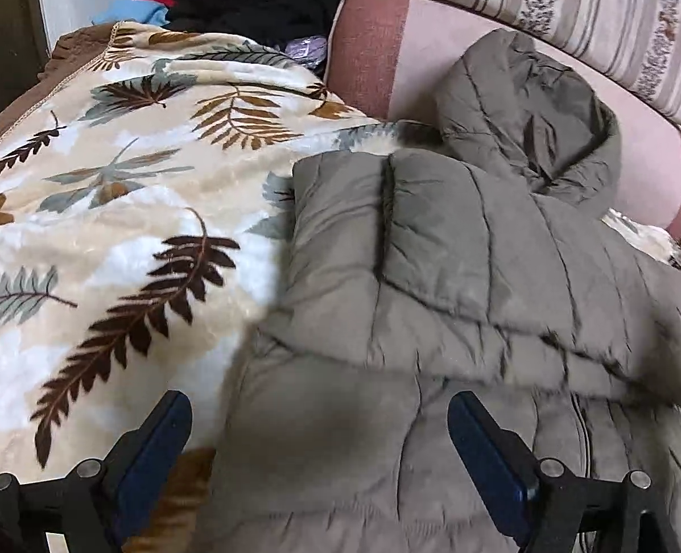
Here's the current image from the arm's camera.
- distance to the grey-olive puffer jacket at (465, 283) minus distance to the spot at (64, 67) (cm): -20.6
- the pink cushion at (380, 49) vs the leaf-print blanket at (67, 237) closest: leaf-print blanket
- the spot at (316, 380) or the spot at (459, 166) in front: spot at (316, 380)
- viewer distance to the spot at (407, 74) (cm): 44.6
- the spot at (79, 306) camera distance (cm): 21.6
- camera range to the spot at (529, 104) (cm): 38.9
